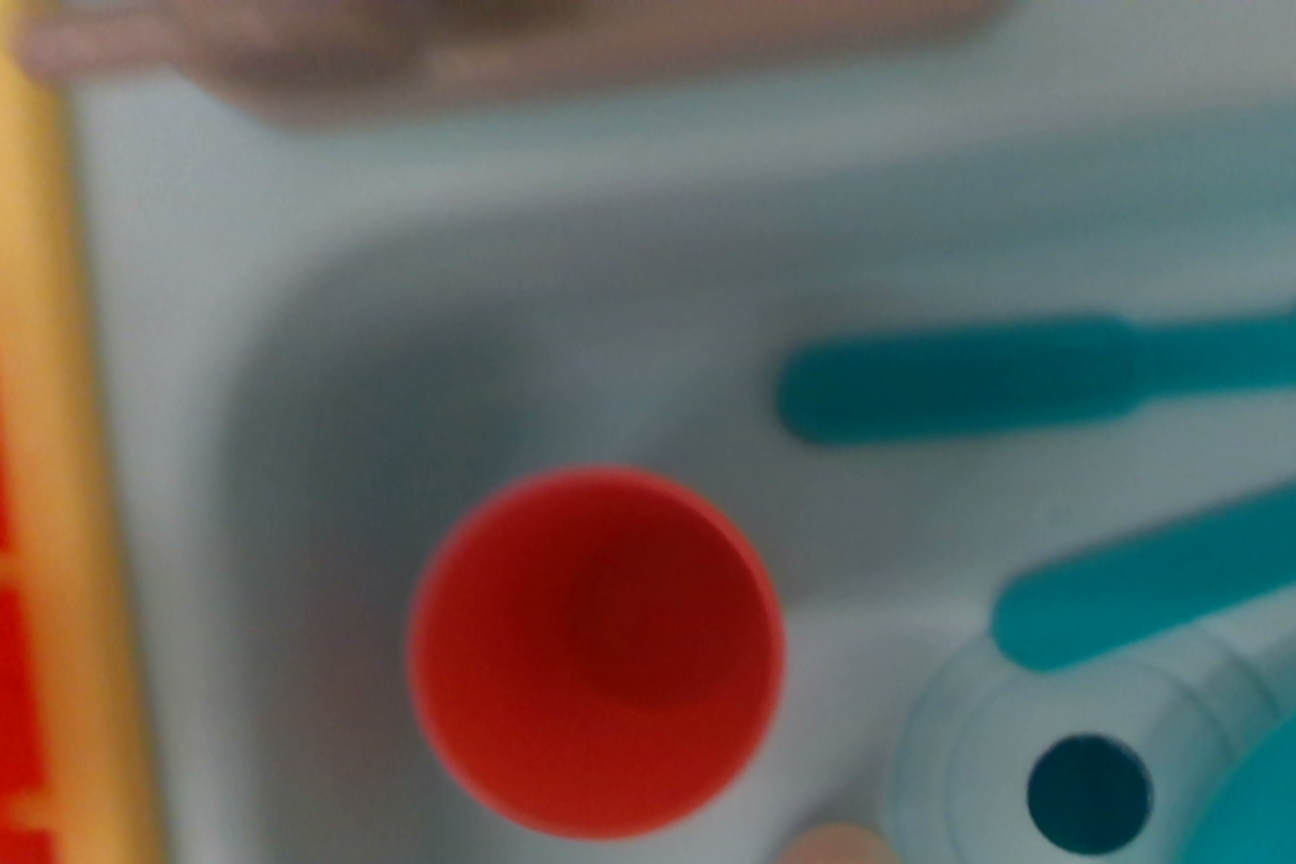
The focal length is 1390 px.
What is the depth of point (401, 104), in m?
0.140
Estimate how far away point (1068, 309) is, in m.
0.199
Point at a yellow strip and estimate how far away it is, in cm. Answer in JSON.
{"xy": [81, 574], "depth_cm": 14.0}
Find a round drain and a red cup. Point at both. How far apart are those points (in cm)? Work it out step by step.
Round drain: at (1089, 794), depth ≈ 20.5 cm
Red cup: at (597, 654), depth ≈ 20.3 cm
Offset in the image plane ≈ 7.5 cm
Depth offset = 20.5 - 20.3 = 0.2 cm
Straight-line distance = √(offset in the image plane² + depth offset²) = √(7.5² + 0.2²) = 7.5 cm
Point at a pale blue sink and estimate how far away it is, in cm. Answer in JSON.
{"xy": [344, 344], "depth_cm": 16.3}
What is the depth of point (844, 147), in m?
0.145
